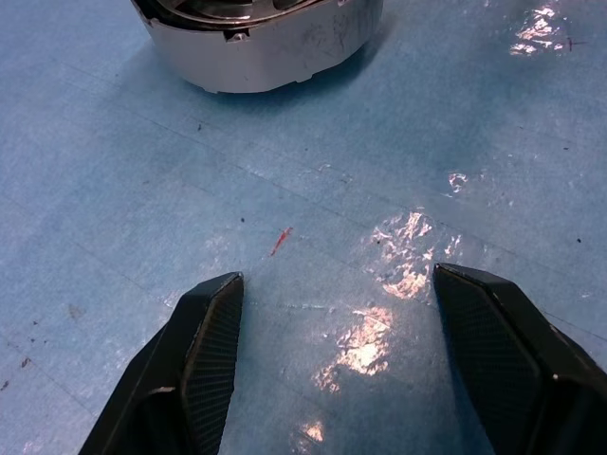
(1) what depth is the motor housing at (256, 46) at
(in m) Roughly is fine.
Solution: About 0.12 m.
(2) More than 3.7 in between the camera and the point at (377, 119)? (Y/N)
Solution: Y
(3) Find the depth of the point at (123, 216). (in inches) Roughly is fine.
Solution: I'd estimate 5 in.
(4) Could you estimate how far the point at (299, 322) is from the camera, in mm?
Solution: I'd say 104 mm.
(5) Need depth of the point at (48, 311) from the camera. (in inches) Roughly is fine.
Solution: Looks like 5 in.
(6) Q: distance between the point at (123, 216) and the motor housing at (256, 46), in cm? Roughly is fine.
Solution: Estimated: 7 cm.
